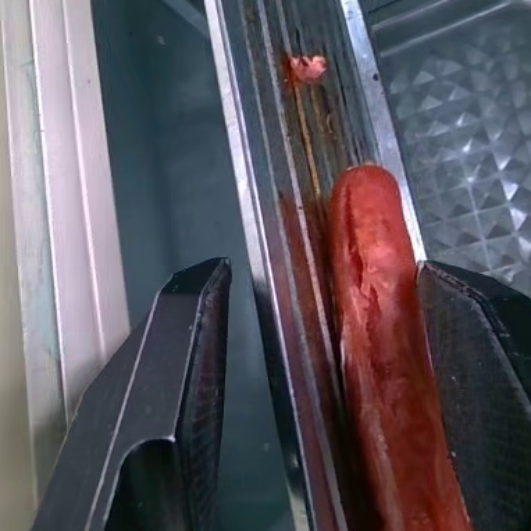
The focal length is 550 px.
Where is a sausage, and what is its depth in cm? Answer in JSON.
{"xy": [423, 528], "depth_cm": 8.4}
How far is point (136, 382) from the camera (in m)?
0.067
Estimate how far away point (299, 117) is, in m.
0.125
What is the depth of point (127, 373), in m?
0.069
